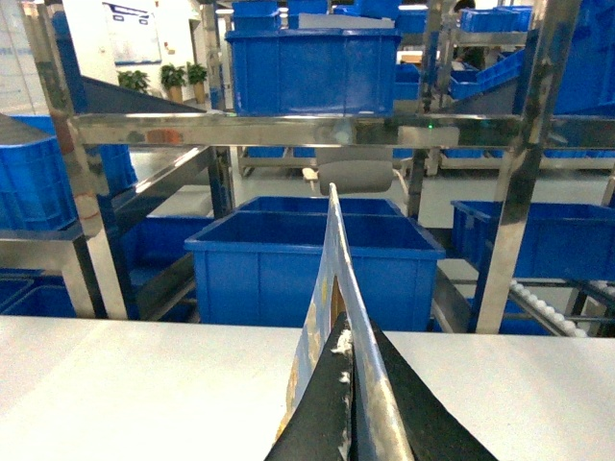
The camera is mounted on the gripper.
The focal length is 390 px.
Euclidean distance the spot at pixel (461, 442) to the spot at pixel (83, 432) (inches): 22.2
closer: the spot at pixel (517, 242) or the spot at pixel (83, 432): spot at pixel (83, 432)
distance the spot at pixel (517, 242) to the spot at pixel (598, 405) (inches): 9.5
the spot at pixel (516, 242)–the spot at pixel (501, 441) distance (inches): 10.7
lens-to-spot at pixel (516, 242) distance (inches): 22.4
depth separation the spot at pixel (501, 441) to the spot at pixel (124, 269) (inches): 7.6
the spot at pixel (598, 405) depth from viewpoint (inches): 20.5
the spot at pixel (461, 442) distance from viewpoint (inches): 2.4
